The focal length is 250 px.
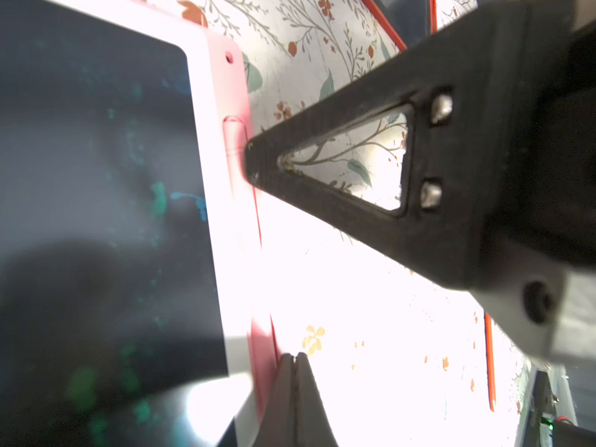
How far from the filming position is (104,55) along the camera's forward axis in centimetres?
7.2

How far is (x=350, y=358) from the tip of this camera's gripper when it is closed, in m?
0.047

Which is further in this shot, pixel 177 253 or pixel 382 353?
pixel 382 353

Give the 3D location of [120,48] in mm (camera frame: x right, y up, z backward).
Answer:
(-54, 50, -75)

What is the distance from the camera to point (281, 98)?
0.122 meters

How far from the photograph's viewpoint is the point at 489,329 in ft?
0.863

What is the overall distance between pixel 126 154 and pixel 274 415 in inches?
3.20

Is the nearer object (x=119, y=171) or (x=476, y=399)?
(x=119, y=171)

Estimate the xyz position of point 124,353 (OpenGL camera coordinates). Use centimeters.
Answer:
(-4.9, -3.4, -7.0)

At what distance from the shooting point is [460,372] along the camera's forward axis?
21.2 centimetres

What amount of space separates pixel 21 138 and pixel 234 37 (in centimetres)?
8.5

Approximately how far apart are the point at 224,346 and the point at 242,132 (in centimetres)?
7.8

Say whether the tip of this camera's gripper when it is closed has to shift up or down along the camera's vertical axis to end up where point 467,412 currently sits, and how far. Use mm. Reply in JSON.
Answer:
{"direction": "down", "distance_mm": 95}

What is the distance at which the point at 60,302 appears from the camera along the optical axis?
0.202ft

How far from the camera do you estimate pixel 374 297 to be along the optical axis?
14.9cm

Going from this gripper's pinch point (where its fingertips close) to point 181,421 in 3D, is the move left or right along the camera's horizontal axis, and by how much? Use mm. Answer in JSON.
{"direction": "left", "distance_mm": 34}

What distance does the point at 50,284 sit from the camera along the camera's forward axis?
0.199 feet

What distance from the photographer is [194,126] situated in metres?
0.090

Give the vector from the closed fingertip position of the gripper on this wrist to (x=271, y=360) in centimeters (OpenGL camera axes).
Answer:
(-0.8, 0.0, -0.4)

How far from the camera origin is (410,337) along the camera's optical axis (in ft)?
0.555

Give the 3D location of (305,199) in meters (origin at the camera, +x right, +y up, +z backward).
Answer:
(0.002, 0.008, -0.082)

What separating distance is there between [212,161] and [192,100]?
0.021 meters

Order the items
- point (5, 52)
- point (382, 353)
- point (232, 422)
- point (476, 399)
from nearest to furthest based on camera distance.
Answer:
point (5, 52) → point (232, 422) → point (382, 353) → point (476, 399)

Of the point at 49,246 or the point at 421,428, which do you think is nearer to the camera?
the point at 49,246

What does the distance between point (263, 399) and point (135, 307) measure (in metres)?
0.057

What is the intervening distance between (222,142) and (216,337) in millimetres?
67

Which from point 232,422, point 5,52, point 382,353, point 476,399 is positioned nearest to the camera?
point 5,52
